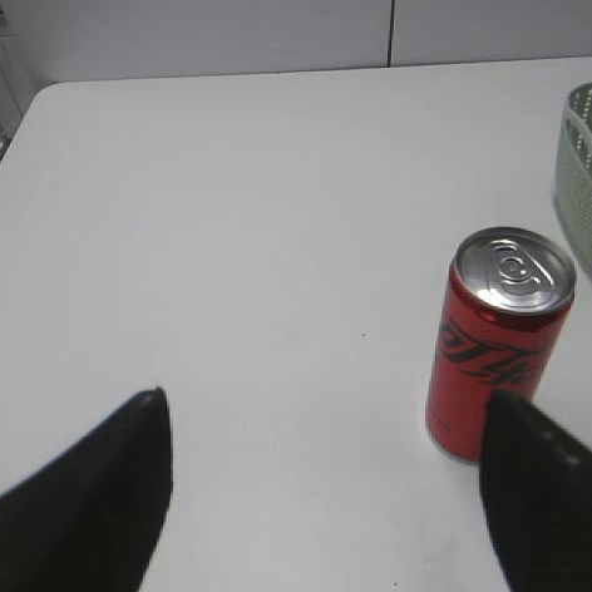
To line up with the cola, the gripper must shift right.
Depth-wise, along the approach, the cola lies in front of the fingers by 148 millimeters.
